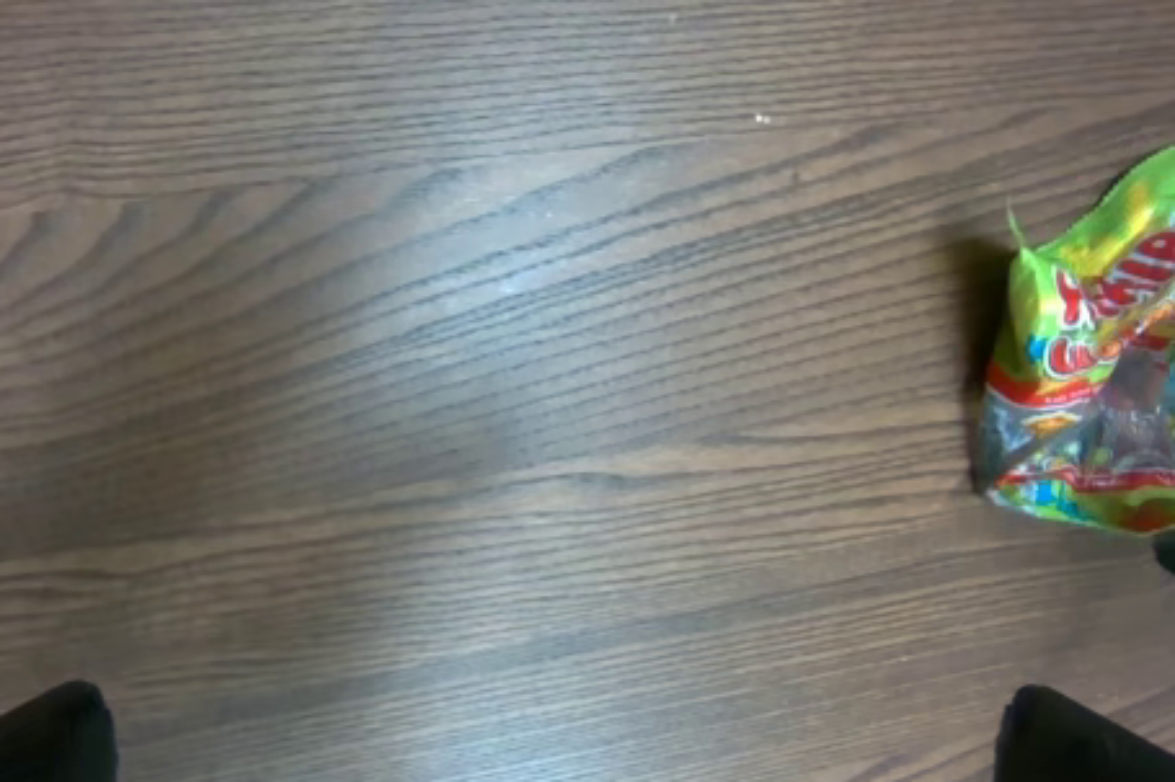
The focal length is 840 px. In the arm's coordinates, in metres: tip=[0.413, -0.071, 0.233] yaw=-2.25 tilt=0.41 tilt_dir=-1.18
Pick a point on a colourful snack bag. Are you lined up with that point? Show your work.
Colourful snack bag: pixel (1098, 458)
Going straight down, the gripper lands at: (418, 460)
Gap right in the image: about 0.305 m
Gap up in the image: about -0.003 m
Image right, in the arm's axes = (cos(yaw), sin(yaw)) = (cos(-2.25), sin(-2.25)) = (-0.628, -0.778)
Image up, in the arm's axes = (-sin(yaw), cos(yaw)) = (0.778, -0.628)
Move = gap right * image right + gap up * image up = 0.305 * (-0.628, -0.778) + (-0.003) * (0.778, -0.628) = (-0.194, -0.235) m
New position = tip + move = (0.413, -0.071) + (-0.194, -0.235) = (0.219, -0.306) m
Length of the move = sqrt((-0.194)^2 + (-0.235)^2) = 0.305 m
Lined up (within 0.02 m)? 0.305 >= 0.02, so no
